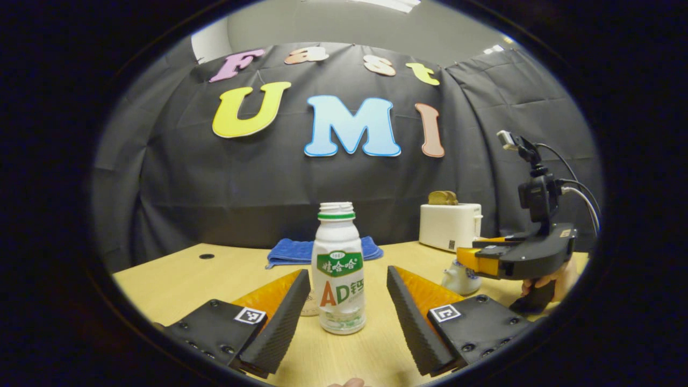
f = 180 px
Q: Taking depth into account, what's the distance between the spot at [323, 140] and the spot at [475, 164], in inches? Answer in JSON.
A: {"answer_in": 31}
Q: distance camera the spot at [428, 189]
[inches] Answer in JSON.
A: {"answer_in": 27}
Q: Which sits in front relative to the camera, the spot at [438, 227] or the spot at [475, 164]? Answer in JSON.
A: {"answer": "spot at [438, 227]"}
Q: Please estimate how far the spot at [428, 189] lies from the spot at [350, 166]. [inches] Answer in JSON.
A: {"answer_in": 14}
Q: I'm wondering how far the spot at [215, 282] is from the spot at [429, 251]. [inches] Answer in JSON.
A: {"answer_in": 25}
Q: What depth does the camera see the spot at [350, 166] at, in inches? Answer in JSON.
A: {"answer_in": 25}
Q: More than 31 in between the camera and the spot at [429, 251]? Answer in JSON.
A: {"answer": false}
